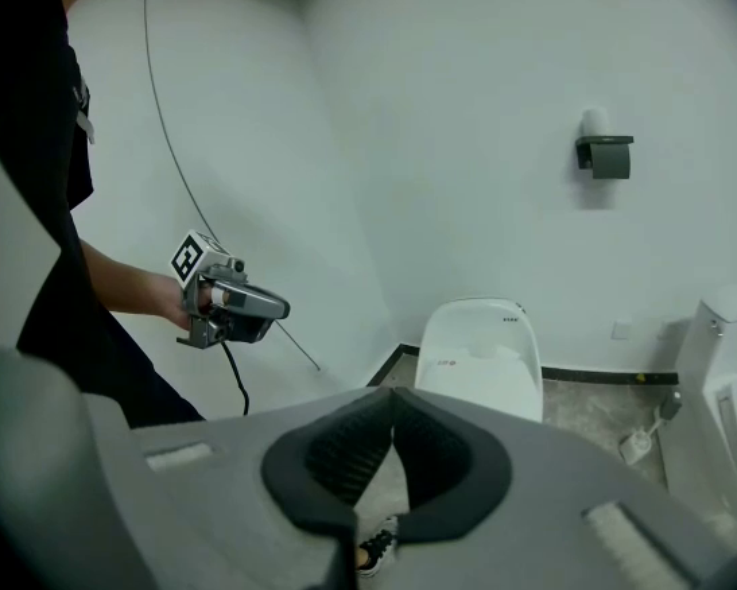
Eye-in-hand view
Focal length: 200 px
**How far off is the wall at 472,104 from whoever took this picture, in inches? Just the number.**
20.2

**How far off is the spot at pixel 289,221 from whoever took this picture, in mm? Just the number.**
826

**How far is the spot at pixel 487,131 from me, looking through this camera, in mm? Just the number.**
538

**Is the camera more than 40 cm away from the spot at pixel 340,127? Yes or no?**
Yes

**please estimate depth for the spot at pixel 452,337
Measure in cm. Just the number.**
70.2

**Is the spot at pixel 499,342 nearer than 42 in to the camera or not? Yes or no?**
Yes

